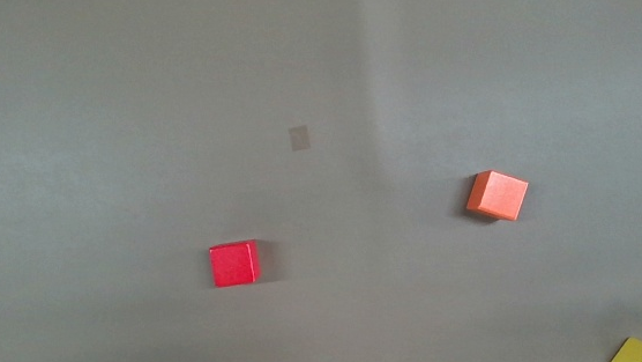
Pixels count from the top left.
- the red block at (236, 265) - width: 6 centimetres
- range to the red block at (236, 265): 54 centimetres
